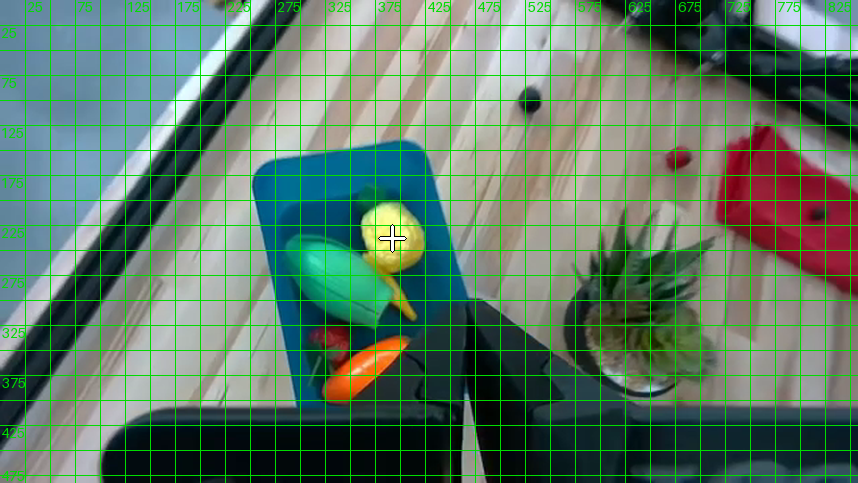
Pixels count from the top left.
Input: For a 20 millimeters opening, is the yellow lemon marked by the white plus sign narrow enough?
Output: Nope
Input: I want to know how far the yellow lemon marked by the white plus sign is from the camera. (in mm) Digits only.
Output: 323
